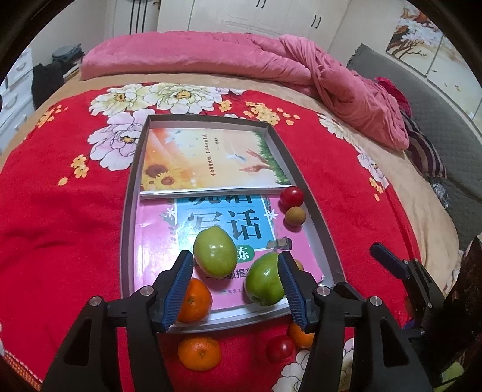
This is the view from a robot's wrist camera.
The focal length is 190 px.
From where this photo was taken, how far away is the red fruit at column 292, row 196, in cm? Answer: 23.7
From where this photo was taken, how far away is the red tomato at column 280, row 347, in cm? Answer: 14.0
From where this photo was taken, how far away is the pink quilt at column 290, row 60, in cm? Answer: 56.8
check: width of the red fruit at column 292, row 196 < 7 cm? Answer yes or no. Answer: Yes.
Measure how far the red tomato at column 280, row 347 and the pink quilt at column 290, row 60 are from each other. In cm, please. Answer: 87.2
